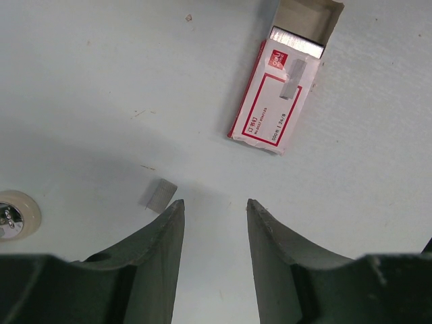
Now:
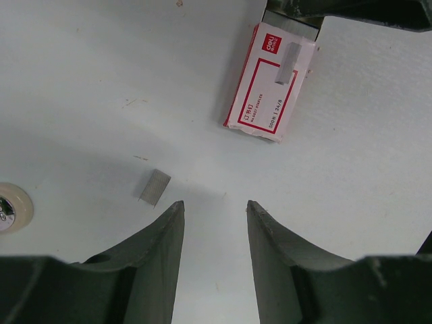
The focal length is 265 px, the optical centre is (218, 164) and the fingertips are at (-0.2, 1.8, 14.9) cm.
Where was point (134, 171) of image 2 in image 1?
[142, 180]
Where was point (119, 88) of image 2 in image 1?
[128, 100]
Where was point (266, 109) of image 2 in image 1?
[270, 122]
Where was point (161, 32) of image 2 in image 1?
[170, 45]
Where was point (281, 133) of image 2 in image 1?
[284, 145]
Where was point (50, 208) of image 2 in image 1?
[58, 215]
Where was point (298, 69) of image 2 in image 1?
[302, 85]
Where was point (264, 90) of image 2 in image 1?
[268, 104]
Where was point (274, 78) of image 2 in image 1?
[279, 93]
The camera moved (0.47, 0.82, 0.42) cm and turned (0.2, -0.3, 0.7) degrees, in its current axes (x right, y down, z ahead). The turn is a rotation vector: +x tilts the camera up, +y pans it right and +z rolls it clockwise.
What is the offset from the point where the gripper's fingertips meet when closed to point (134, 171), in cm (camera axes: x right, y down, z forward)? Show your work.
In image 1: (142, 180)
Lens distortion: small
Without the rotation = (142, 180) rotated by (-0.2, 0.3, -0.7) degrees = (144, 182)
Disparity in y = 182 - 171 = 11 px
Pixels from centre = 182 - 164 = 18 px
Depth = (focal length · move down - pixels from centre · move ahead) / disparity = (265 · 0.82 - 18 · 0.42) / 11 = (217.3 - 7.56) / 11 = 209.74 / 11 = 19.1 cm
Right of the camera = (x - centre x) · depth / focal length = (134 - 218) · 19.1 / 265 = -6.1 cm
Down from the camera = (y - centre y) · depth / focal length = (171 - 164) · 19.1 / 265 = 0.5 cm
From the fingertips = (right, down, depth) - fingertips = (-6.1, 0.5, 19.1) - (-0.2, 1.8, 14.9) = (-5.9, -1.3, 4.2) cm
Between the fingers? no
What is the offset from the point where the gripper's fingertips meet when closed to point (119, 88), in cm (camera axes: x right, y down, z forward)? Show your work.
In image 1: (128, 100)
Lens distortion: small
Without the rotation = (128, 100) rotated by (-0.2, 0.3, -0.7) degrees = (129, 102)
Disparity in y = 102 - 88 = 14 px
Pixels from centre = 102 - 164 = -62 px
Depth = (focal length · move down - pixels from centre · move ahead) / disparity = (265 · 0.82 - (-62) · 0.42) / 14 = (217.3 - (-26.04)) / 14 = 243.34 / 14 = 17.4 cm
Right of the camera = (x - centre x) · depth / focal length = (119 - 218) · 17.4 / 265 = -6.5 cm
Down from the camera = (y - centre y) · depth / focal length = (88 - 164) · 17.4 / 265 = -5.0 cm
From the fingertips = (right, down, depth) - fingertips = (-6.5, -5.0, 17.4) - (-0.2, 1.8, 14.9) = (-6.3, -6.8, 2.5) cm
Between the fingers? no
